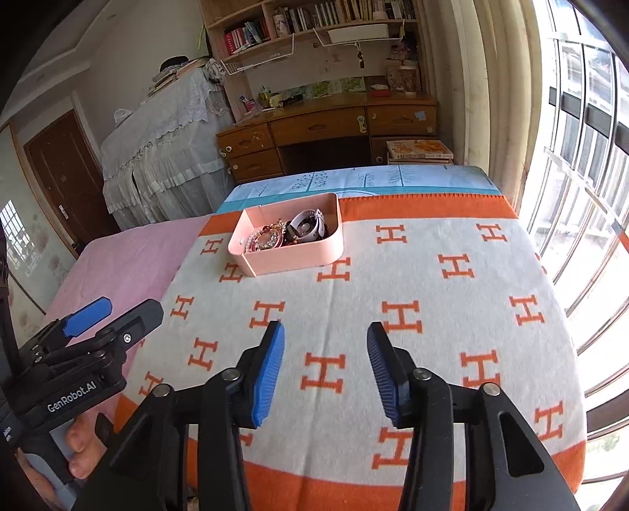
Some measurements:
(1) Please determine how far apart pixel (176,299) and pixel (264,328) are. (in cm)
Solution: roughly 20.7cm
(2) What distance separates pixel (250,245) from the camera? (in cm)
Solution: Depth: 41.8cm.
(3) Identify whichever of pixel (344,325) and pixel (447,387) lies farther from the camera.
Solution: Looks like pixel (344,325).
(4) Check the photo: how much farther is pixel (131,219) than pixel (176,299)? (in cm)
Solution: Pixel (131,219) sits 127.7cm further back.
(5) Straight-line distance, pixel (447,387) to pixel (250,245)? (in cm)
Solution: My estimate is 40.1cm.
